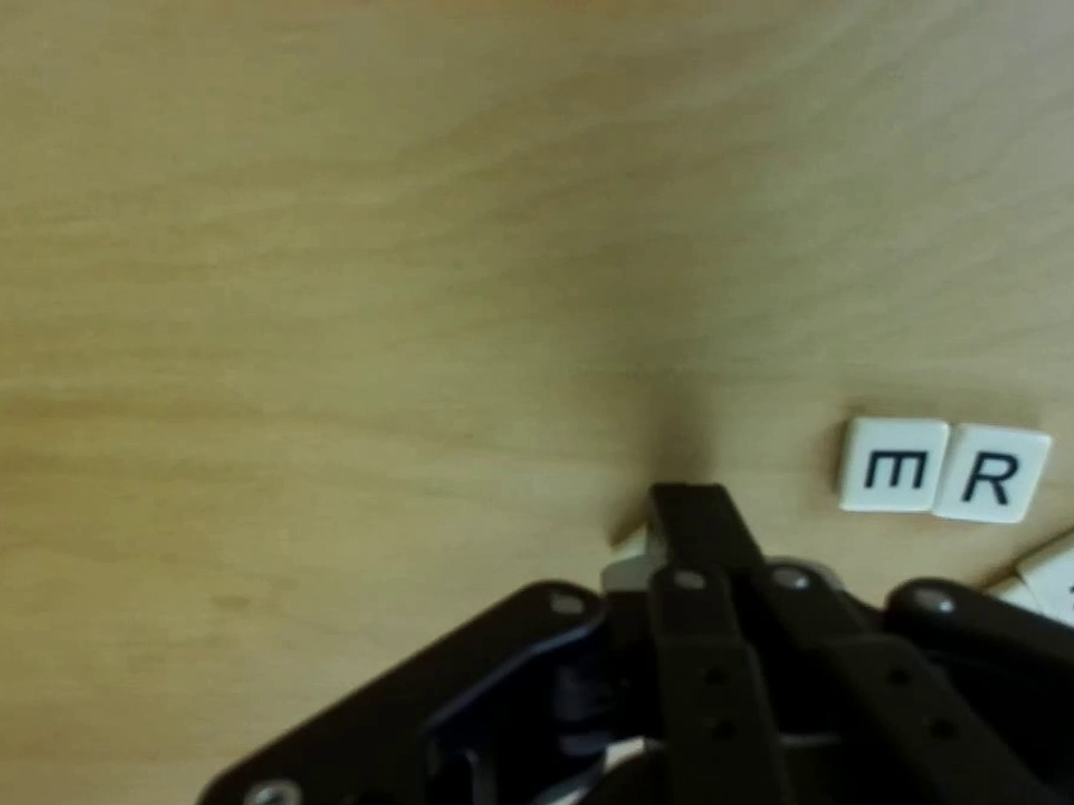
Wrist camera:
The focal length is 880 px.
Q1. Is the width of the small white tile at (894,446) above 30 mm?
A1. No

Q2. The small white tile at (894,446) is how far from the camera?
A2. 16.5 cm

